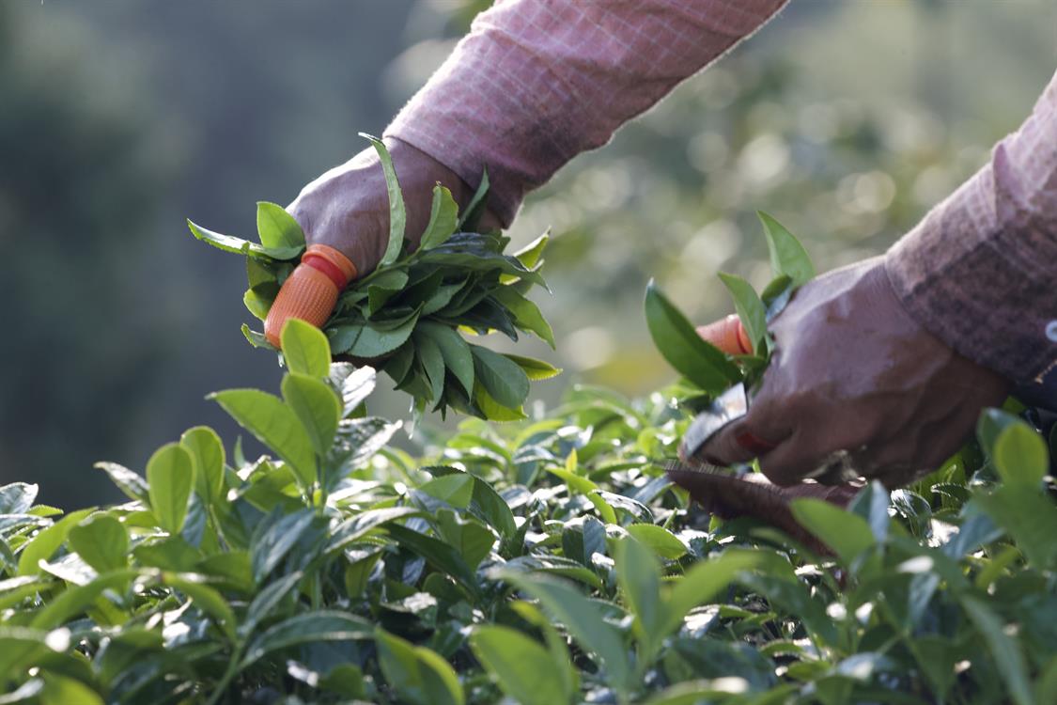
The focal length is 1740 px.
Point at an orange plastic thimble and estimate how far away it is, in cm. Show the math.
Location: (310, 289)
Edge pixels: (267, 337), (343, 255)
Span in the image = √((343 − 267)² + (337 − 255)²) = 112 px
Physical span ≈ 5.4 cm
Depth = focal length × physical span / span in the image = 1740 × 5.4 / 112 = 83.9 cm
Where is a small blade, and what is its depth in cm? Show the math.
Location: (713, 421)
Edge pixels: (679, 457), (744, 384)
Span in the image = √((744 − 679)² + (457 − 384)²) = 98 px
Physical span ≈ 4.4 cm
Depth = focal length × physical span / span in the image = 1740 × 4.4 / 98 = 78.1 cm
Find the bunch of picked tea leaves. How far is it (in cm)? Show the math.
Location: (420, 304)
Edge pixels: (188, 221), (556, 370)
Span in the image = √((556 − 188)² + (370 − 221)²) = 397 px
Physical span ≈ 19.6 cm
Depth = focal length × physical span / span in the image = 1740 × 19.6 / 397 = 85.9 cm
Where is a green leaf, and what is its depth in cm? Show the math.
Location: (394, 203)
Edge pixels: (380, 139), (396, 260)
Span in the image = √((396 − 380)² + (260 − 139)²) = 122 px
Physical span ≈ 5.9 cm
Depth = focal length × physical span / span in the image = 1740 × 5.9 / 122 = 84.1 cm
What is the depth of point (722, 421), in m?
0.794
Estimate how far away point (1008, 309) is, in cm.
75.5
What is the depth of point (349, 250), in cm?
86.0
